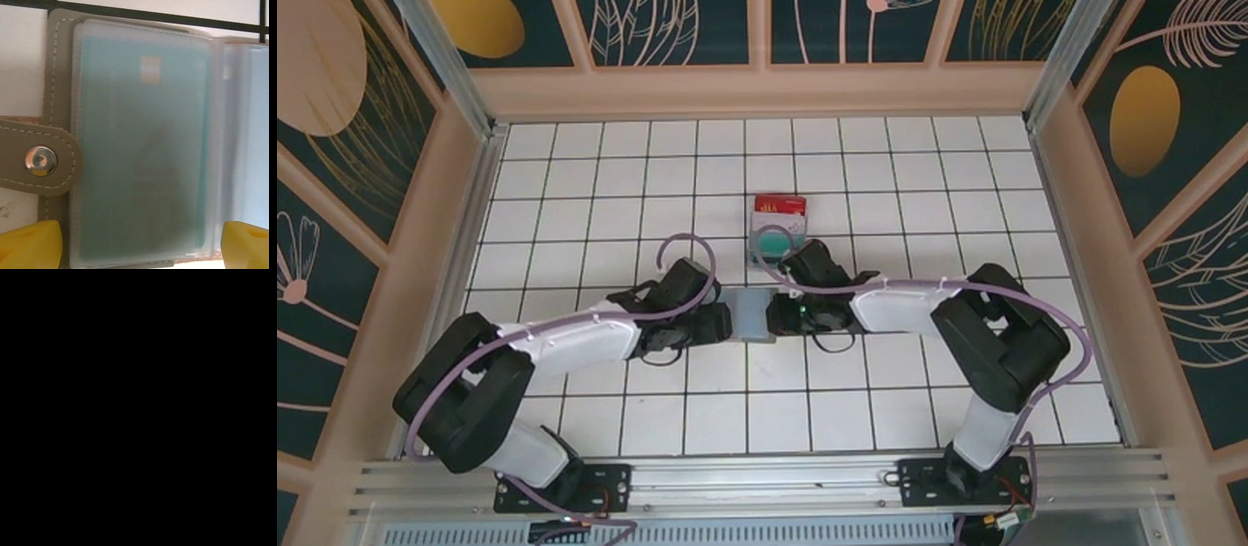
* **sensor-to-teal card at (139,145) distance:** 4.0 in
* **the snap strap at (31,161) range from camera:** 3.4 in
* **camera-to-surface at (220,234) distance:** 4.4 in
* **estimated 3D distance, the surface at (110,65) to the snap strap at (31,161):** 1.9 in
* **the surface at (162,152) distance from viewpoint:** 4.1 in
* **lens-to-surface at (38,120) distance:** 4.0 in
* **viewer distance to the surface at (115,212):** 4.0 in
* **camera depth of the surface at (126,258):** 4.0 in
